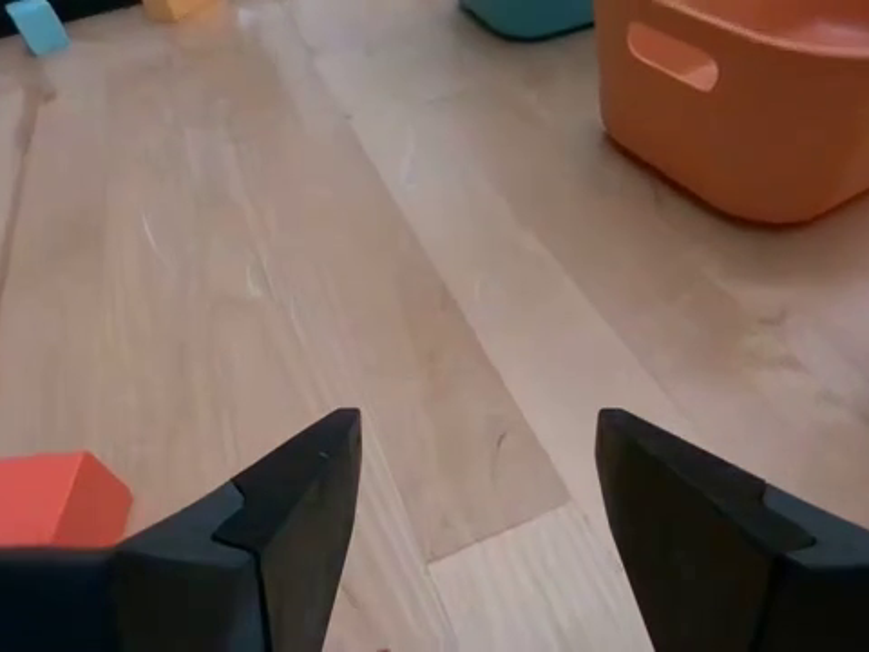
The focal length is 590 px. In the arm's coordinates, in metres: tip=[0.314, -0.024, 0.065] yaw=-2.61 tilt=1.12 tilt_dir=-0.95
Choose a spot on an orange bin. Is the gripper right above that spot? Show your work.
Orange bin: at (779, 100)
Spot straight below the gripper: (507, 576)
Offset right in the picture ≈ 0.106 m
Offset up in the picture ≈ 0.128 m
Picture right, in the arm's axes = (cos(yaw), sin(yaw)) = (cos(-2.61), sin(-2.61)) = (-0.862, -0.507)
Picture up, in the arm's axes = (-sin(yaw), cos(yaw)) = (0.507, -0.862)
Move = offset right × picture right + offset up × picture up = 0.106 × (-0.862, -0.507) + 0.128 × (0.507, -0.862) = (-0.026, -0.164) m
New position = tip + move = (0.314, -0.024) + (-0.026, -0.164) = (0.288, -0.188) m
Length of the move = √((-0.026)² + (-0.164)²) = 0.166 m
Lined up (within 0.02 m)? 0.166 ≥ 0.02, so no
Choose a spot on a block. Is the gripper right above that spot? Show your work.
Block: at (44, 498)
Spot straight below the gripper: (507, 576)
Offset right in the picture ≈ -0.124 m
Offset up in the picture ≈ 0.014 m
Picture right, in the arm's axes = (cos(yaw), sin(yaw)) = (cos(-2.61), sin(-2.61)) = (-0.862, -0.507)
Picture up, in the arm's axes = (-sin(yaw), cos(yaw)) = (0.507, -0.862)
Move = offset right × picture right + offset up × picture up = -0.124 × (-0.862, -0.507) + 0.014 × (0.507, -0.862) = (0.114, 0.051) m
New position = tip + move = (0.314, -0.024) + (0.114, 0.051) = (0.428, 0.027) m
Length of the move = √(0.114² + 0.051²) = 0.125 m
Lined up (within 0.02 m)? 0.125 ≥ 0.02, so no
